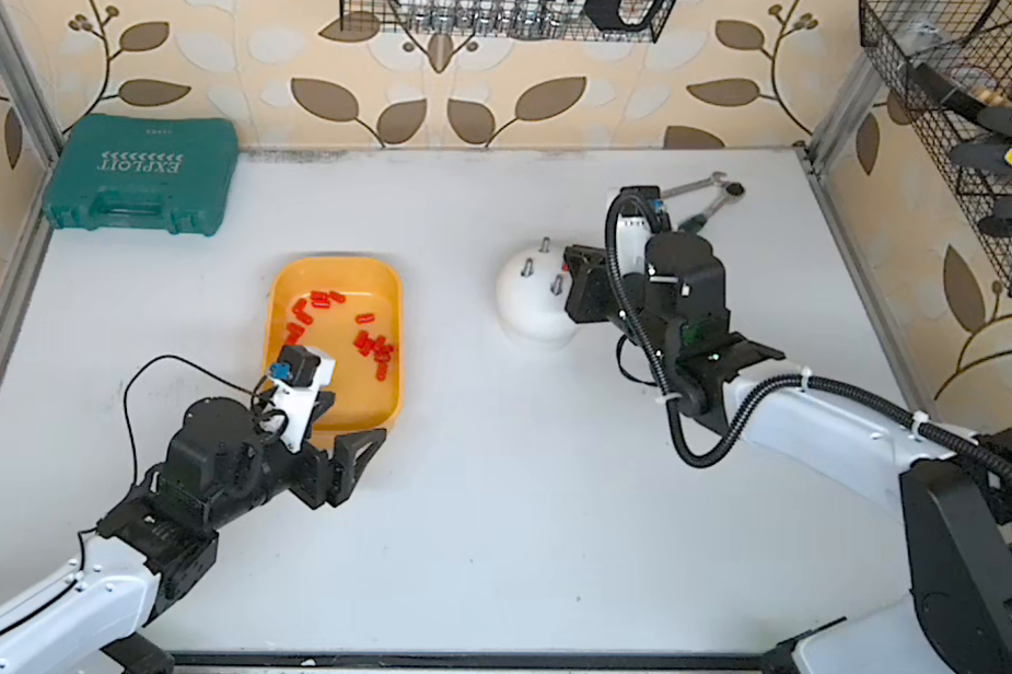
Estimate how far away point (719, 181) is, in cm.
119.1
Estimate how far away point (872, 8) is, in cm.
86.1
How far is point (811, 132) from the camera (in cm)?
124.5
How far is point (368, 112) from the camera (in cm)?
121.1
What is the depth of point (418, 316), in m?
1.067
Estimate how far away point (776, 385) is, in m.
0.602
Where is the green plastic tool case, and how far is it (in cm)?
(179, 175), 114.0 cm
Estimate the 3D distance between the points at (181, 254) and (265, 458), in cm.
46.6
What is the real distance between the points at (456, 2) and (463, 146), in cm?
40.1
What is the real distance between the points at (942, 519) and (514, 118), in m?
0.854
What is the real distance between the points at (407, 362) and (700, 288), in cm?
43.5
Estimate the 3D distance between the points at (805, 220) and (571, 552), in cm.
61.1
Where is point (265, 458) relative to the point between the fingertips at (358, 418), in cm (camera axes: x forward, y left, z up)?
-10.4, 7.9, -1.2
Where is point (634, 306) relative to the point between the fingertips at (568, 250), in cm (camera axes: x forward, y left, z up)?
-13.2, -3.3, -5.2
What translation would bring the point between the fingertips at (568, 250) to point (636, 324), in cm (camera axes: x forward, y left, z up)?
-14.6, -3.1, -6.7
